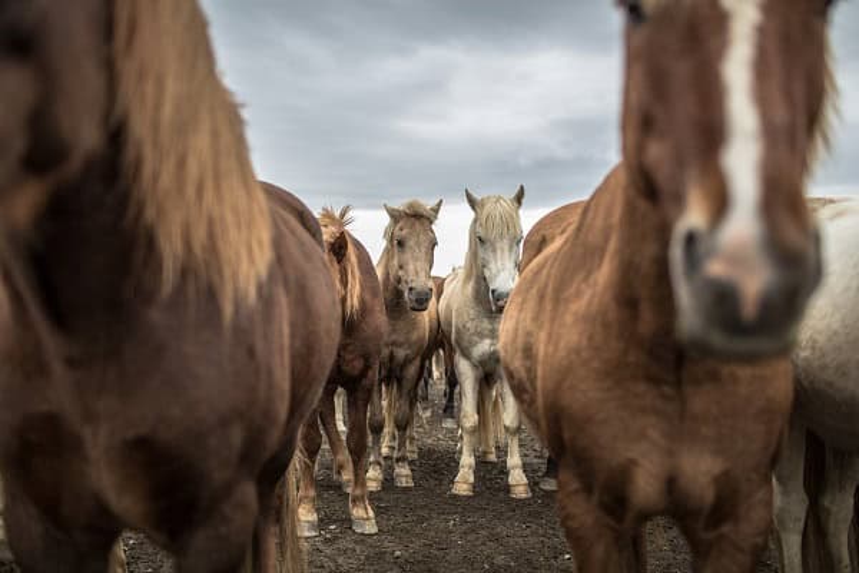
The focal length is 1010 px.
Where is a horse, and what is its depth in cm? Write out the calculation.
Pixel: (347, 376)
Opposite edges: (318, 533), (350, 209)
Size in the image = √((350 − 318)² + (533 − 209)²) = 326 px
True size ≈ 154.0 cm
Depth = focal length × true size ÷ size in the image = 1010 × 154.0 ÷ 326 = 477.1 cm
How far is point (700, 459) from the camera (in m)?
2.56
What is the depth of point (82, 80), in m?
2.29
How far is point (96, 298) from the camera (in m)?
2.39
